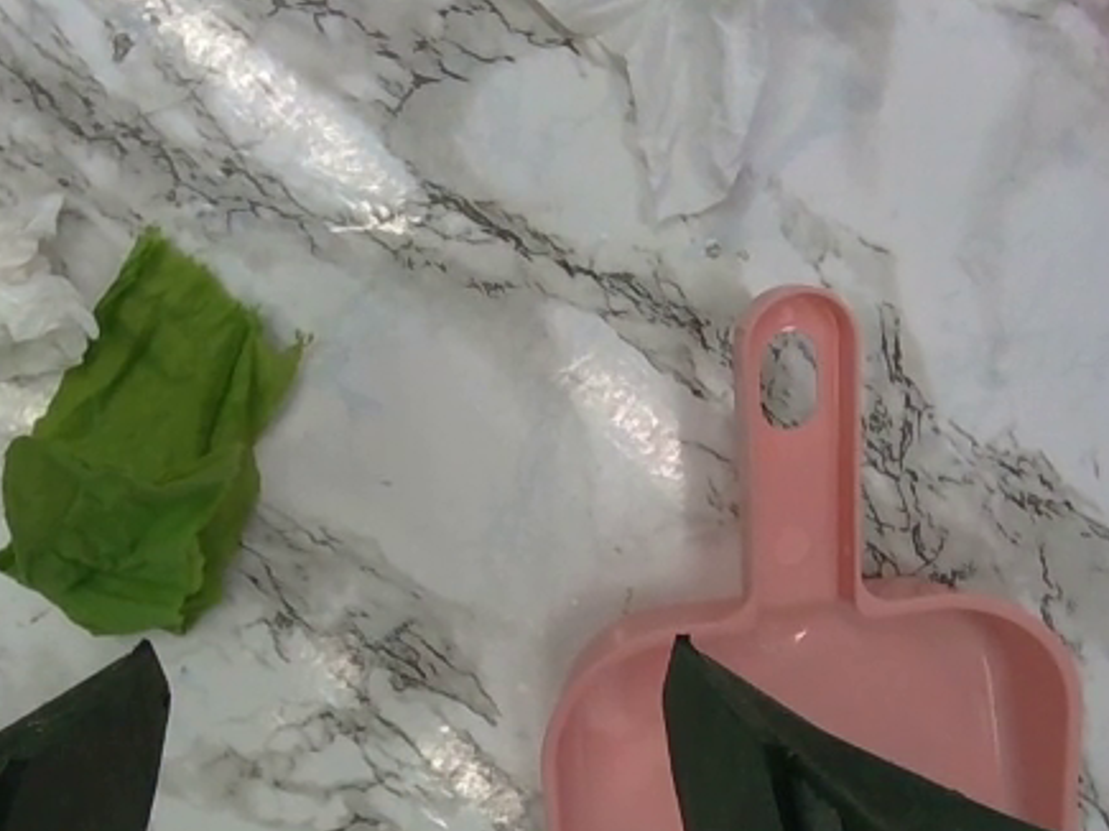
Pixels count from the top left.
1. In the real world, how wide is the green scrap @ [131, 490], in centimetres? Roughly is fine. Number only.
6
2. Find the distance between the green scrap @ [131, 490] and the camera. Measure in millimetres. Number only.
234
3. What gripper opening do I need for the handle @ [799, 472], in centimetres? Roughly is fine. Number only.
3
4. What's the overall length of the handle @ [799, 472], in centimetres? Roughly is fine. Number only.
8
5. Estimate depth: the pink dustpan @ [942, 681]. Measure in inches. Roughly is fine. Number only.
11
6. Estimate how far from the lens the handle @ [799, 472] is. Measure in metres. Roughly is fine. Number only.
0.24
